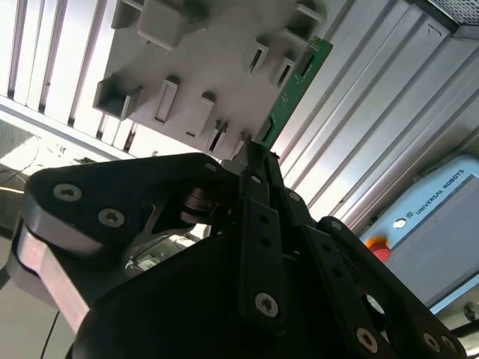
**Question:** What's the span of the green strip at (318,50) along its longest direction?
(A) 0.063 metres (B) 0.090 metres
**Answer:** A

